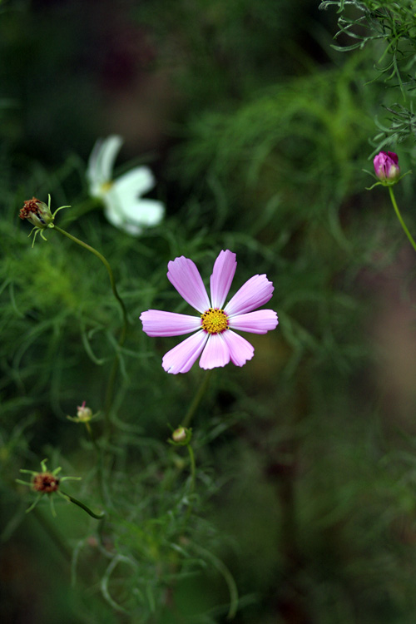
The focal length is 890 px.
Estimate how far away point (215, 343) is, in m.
0.384
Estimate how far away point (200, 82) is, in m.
0.707
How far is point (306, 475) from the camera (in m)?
0.715
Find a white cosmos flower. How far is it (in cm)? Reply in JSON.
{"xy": [122, 189], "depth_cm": 58.5}
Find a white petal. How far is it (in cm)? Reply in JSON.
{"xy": [131, 211], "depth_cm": 57.4}
